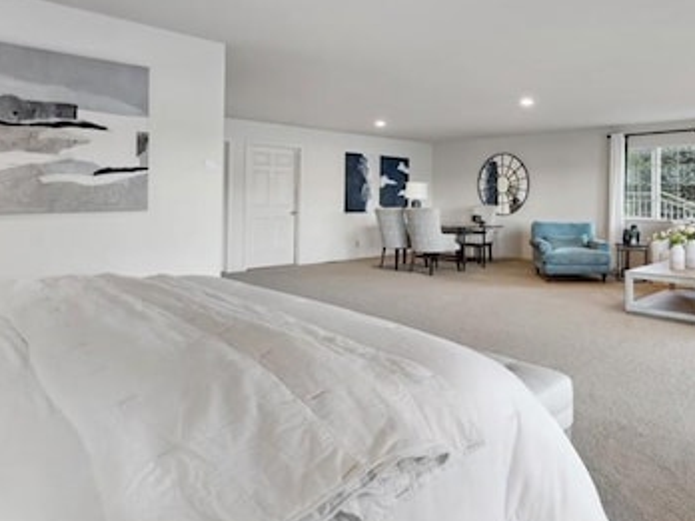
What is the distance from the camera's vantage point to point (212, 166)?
3.93 m

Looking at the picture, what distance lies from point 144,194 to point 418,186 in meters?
5.32

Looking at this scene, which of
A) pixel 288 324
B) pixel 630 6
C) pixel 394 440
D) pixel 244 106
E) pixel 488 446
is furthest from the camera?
pixel 244 106

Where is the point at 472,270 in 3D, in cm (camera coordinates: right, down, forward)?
(199, 15, 752)

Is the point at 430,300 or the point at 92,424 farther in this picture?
the point at 430,300

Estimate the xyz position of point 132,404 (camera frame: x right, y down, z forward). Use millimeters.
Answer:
(-398, 275, 1146)

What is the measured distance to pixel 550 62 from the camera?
150 inches

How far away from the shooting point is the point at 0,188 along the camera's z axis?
327 centimetres

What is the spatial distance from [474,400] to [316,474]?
415 mm

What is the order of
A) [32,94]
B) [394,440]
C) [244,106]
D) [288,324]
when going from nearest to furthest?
[394,440], [288,324], [32,94], [244,106]

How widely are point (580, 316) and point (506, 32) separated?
273 centimetres

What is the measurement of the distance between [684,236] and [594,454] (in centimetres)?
322

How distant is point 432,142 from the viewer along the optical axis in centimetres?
961

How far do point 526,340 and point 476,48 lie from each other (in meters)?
2.34

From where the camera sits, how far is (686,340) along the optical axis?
3.51 m

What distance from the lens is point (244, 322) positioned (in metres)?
1.64

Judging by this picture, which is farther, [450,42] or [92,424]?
[450,42]

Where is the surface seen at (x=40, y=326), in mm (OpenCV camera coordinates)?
(-896, 185, 1819)

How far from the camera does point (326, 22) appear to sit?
3.28 metres

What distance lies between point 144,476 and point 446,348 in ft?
2.47

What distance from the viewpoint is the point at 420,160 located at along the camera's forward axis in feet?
31.4

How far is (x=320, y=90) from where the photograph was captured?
5419mm

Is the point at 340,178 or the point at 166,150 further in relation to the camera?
the point at 340,178
